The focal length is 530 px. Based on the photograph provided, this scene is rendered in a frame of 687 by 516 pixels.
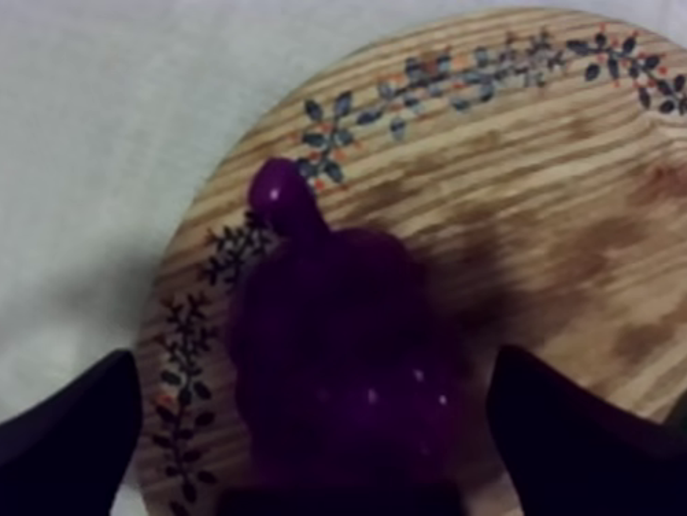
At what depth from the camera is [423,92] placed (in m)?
0.177

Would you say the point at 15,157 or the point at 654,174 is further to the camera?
the point at 15,157

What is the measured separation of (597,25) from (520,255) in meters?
0.094

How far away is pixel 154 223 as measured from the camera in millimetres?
195

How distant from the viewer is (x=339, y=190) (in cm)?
18.1

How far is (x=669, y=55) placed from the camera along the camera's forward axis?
169 mm

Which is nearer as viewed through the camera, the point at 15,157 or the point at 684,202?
the point at 684,202

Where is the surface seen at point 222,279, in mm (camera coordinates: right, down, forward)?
(-42, 7, 182)

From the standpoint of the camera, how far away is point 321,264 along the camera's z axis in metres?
0.138

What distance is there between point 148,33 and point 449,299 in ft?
0.522

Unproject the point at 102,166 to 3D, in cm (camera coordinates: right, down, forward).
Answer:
(-9.7, -3.7, 19.6)

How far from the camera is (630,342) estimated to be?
183 mm

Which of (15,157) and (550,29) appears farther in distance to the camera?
(15,157)

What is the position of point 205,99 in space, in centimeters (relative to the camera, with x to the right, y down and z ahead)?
(-5.3, -6.1, 19.3)

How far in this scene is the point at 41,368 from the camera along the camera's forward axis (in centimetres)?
19.8

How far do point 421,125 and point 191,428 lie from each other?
0.137 metres

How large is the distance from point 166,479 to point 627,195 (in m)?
0.207

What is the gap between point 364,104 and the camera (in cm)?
17.8

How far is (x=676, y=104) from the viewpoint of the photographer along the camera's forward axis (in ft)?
0.564

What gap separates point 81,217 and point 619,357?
0.725 ft

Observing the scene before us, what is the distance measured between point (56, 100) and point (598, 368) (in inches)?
9.72
